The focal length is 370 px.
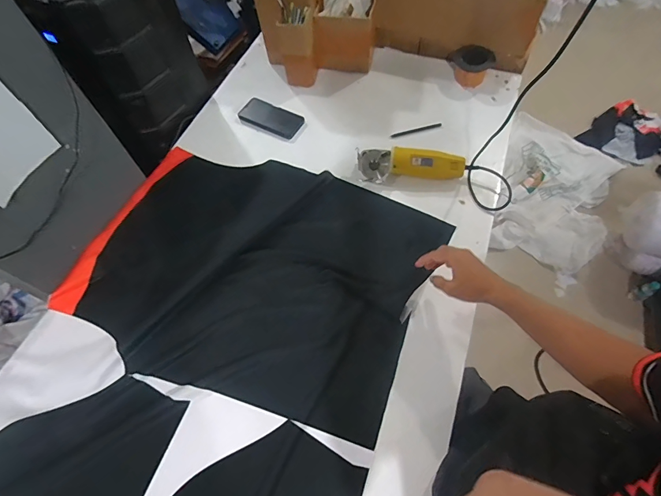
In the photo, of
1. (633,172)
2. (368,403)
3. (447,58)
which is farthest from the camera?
(633,172)

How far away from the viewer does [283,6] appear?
93.4cm

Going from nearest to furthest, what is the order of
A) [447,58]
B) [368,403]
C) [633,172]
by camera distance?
[368,403]
[447,58]
[633,172]

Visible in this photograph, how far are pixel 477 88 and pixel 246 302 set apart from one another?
0.833m

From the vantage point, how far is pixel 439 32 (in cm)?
104.6

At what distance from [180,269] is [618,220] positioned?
1.604 m

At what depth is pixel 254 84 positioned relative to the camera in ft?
3.445

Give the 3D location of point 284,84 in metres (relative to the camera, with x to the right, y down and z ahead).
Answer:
(-0.126, -0.457, 1.051)

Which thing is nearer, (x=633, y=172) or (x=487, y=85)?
(x=487, y=85)

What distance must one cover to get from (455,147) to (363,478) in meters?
0.754

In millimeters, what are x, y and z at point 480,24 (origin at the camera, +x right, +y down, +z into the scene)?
(398, -591, 967)

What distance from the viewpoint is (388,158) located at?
0.844 meters

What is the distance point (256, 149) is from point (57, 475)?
743mm

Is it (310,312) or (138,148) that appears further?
(138,148)

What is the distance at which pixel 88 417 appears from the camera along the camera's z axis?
677mm

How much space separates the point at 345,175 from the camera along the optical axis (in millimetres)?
889

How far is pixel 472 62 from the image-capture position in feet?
3.318

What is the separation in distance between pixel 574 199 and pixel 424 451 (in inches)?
62.80

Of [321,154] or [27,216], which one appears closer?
[27,216]

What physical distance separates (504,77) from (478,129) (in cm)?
20.6

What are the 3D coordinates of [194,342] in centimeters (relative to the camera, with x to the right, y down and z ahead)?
(-26.0, 18.1, 72.9)

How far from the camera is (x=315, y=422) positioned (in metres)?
0.631

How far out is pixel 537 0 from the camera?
0.874 meters
